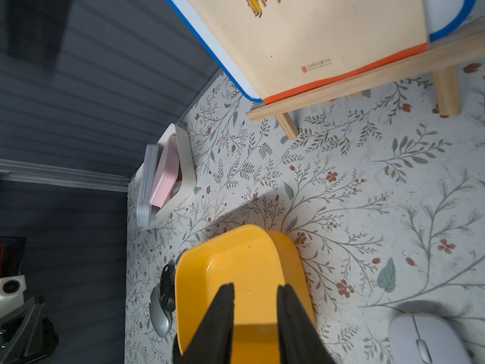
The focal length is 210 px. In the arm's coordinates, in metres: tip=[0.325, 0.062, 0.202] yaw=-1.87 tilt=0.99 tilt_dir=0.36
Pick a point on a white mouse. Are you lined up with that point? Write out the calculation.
White mouse: pixel (427, 343)
Going straight down, the gripper lands at: (379, 260)
Error right in the picture ≈ 0.034 m
Error up in the picture ≈ -0.061 m
Picture right, in the arm's axes = (cos(yaw), sin(yaw)) = (cos(-1.87), sin(-1.87)) = (-0.295, -0.956)
Picture up, in the arm's axes = (-sin(yaw), cos(yaw)) = (0.956, -0.295)
Move = error right × picture right + error up × picture up = 0.034 × (-0.295, -0.956) + (-0.061) × (0.956, -0.295) = (-0.068, -0.015) m
Target = tip + move = (0.325, 0.062) + (-0.068, -0.015) = (0.257, 0.047) m
Length of the move = √((-0.068)² + (-0.015)²) = 0.070 m
Lined up (within 0.02 m)? 0.070 ≥ 0.02, so no
